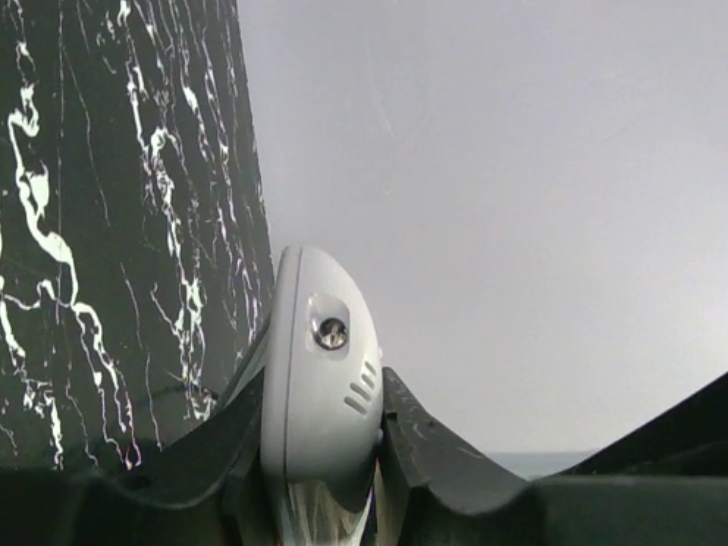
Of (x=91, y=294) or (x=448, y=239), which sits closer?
(x=91, y=294)

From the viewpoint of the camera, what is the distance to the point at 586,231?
697 millimetres

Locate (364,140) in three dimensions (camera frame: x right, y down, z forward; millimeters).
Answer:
(0, -155, 683)

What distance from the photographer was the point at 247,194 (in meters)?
0.584

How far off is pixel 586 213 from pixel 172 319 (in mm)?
510

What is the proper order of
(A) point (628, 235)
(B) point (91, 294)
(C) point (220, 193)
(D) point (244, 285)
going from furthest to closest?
(A) point (628, 235), (D) point (244, 285), (C) point (220, 193), (B) point (91, 294)

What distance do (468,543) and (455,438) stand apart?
47 mm

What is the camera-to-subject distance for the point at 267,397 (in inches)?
3.63

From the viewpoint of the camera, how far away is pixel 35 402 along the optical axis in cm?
23.3

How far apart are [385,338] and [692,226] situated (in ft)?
1.274

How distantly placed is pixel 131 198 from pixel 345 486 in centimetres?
28.3

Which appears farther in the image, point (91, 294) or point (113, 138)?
point (113, 138)

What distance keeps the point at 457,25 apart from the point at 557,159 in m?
0.187

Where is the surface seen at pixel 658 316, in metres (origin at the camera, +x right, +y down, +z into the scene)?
(0.364, 0.054, 0.723)

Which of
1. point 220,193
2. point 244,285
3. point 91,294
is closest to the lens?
point 91,294

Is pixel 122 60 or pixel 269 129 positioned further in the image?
pixel 269 129

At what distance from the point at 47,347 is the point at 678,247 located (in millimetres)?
685

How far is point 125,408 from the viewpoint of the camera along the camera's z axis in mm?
309

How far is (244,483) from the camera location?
7.6cm

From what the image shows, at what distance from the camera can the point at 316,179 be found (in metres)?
0.700

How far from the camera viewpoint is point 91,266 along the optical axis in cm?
28.6

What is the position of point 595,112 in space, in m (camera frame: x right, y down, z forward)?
(0.256, -0.178, 0.657)

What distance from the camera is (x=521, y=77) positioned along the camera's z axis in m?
0.652
